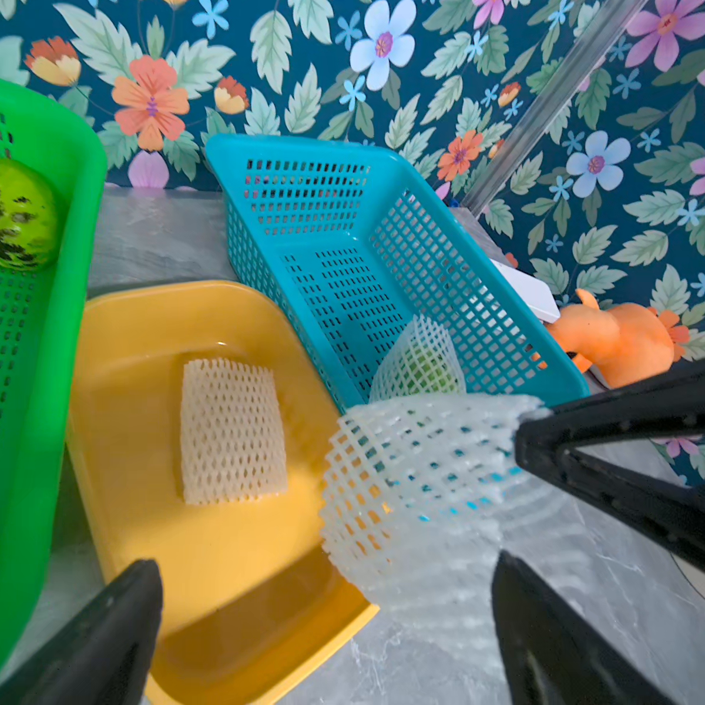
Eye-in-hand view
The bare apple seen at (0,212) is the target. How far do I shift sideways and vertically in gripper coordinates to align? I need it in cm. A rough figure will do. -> 23 cm left; 5 cm up.
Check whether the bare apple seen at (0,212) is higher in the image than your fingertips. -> Yes.
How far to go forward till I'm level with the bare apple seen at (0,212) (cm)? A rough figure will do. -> 22 cm.
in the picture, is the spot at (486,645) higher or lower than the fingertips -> Lower.
